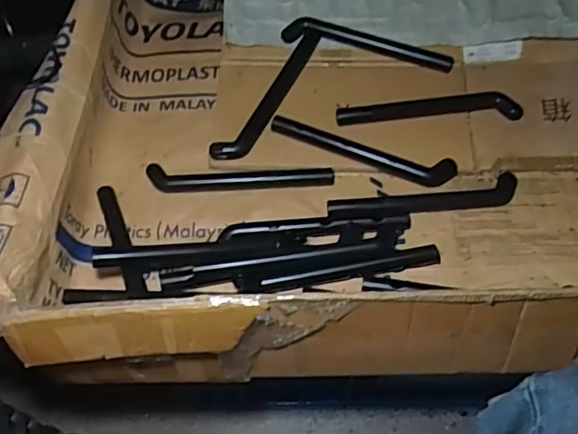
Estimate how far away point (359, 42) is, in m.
0.837
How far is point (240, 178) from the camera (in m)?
0.776
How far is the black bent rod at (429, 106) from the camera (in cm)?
81.0
